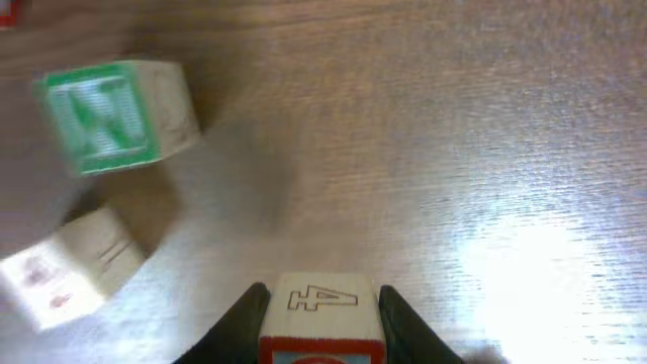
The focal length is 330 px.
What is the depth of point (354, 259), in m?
0.144
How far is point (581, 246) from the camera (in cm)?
13.8
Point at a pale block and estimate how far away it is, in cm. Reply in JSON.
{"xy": [321, 324], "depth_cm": 7.3}
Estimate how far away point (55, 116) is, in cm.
9.7
